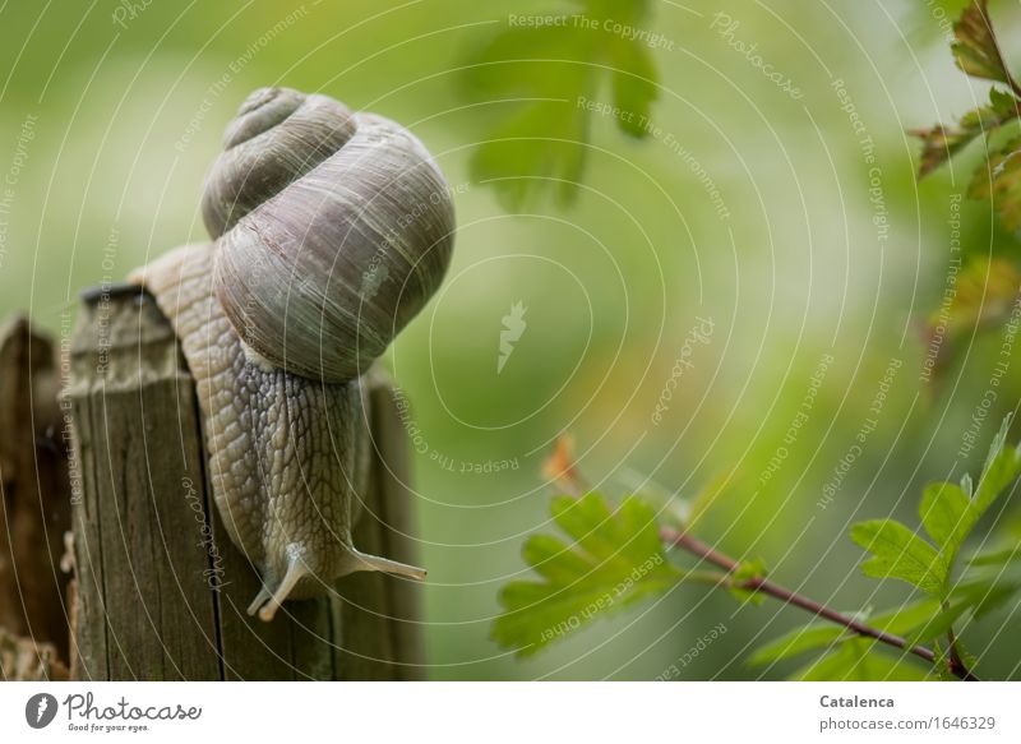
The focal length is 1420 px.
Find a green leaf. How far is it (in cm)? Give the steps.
Position in the image: (583, 571)
Edge pixels: (494, 639), (655, 517)
Apparent size = √((655 − 494)² + (639 − 517)²) = 202 px
Real size ≈ 3.2 cm
Depth = focal length × real size ÷ apparent size = 1420 × 3.2 ÷ 202 = 22.5 cm
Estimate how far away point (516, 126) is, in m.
0.25
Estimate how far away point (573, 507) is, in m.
0.22
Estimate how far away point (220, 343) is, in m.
0.23
